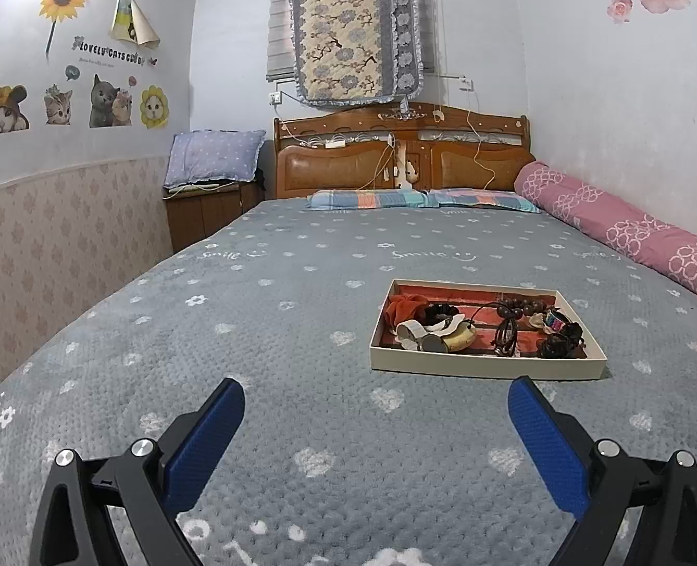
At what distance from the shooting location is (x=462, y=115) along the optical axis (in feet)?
6.207

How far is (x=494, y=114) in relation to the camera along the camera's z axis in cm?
188.2

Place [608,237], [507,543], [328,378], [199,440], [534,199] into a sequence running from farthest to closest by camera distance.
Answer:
[534,199] > [608,237] > [328,378] > [507,543] > [199,440]

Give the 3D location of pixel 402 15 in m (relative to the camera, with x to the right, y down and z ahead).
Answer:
(0.324, -1.839, 1.615)

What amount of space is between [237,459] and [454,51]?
247.5 centimetres

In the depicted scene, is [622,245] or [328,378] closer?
[328,378]

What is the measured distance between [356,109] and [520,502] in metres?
2.222

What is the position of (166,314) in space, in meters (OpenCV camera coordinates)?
(-0.358, 0.059, 0.557)

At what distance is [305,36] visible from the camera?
5.576ft

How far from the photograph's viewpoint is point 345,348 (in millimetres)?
455

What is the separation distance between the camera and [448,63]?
1.783m

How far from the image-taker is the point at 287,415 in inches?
12.97

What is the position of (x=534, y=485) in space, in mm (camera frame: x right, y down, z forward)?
(162, 181, 209)

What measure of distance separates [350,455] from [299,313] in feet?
1.040

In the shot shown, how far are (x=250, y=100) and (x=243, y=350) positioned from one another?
2.169 metres

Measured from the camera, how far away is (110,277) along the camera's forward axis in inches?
54.12

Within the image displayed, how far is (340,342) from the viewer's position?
1.549 feet

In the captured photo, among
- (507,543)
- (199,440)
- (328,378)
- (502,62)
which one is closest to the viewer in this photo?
(199,440)

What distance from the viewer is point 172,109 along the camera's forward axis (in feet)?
5.927

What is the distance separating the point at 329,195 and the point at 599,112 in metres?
1.519

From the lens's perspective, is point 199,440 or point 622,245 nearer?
point 199,440

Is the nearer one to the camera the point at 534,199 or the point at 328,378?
the point at 328,378

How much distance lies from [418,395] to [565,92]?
1.971 metres
